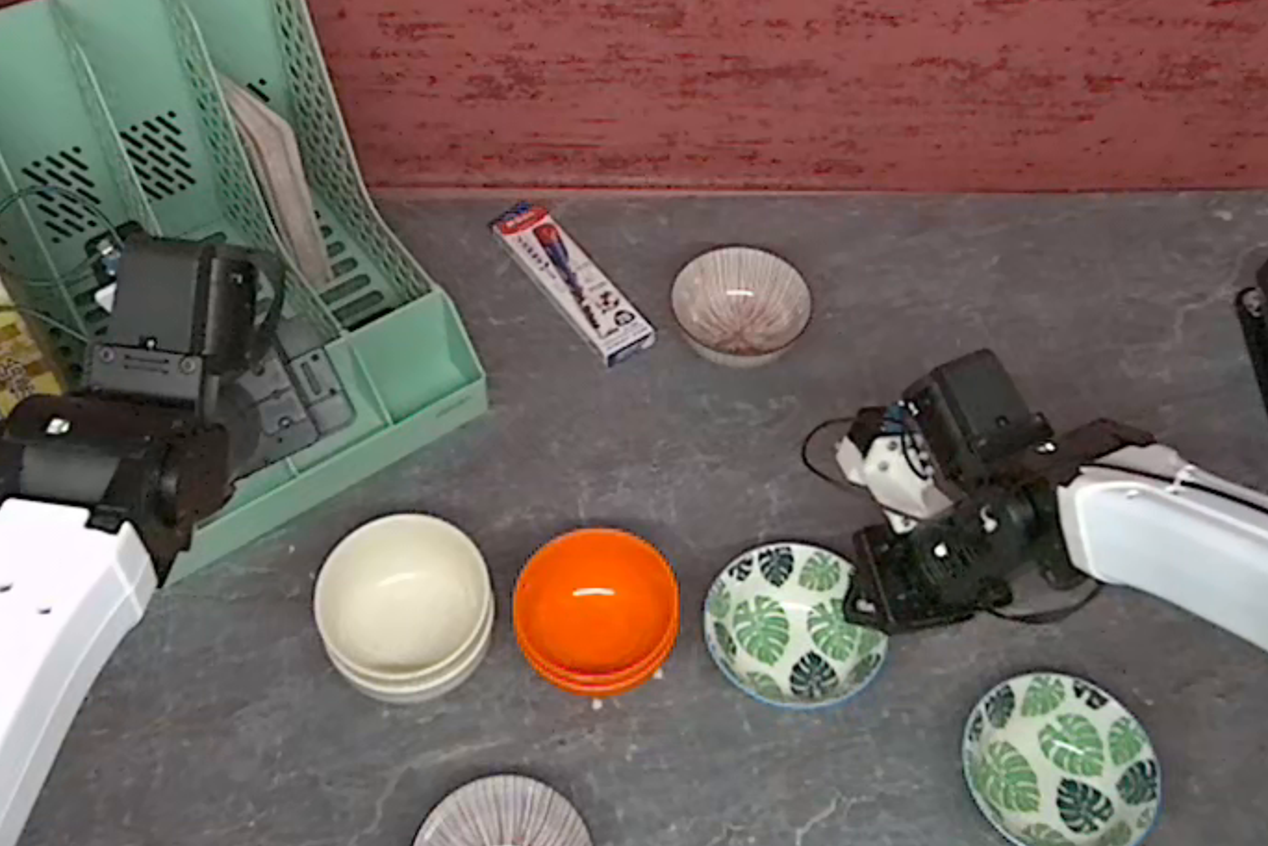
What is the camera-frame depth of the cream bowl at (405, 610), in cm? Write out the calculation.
Edges: (405, 509), (405, 711)
Physical span ≈ 13.1 cm
Apparent span = 711 - 509 = 202 px
Focal length ≈ 1340 px
Depth = focal length * physical span / apparent span = 1340 * 13.1 / 202 = 86.9 cm
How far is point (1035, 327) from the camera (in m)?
1.148
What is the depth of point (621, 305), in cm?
113.5
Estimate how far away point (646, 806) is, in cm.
88.1
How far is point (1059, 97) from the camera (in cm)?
118.8
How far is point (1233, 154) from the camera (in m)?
1.238
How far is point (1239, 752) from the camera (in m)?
0.915
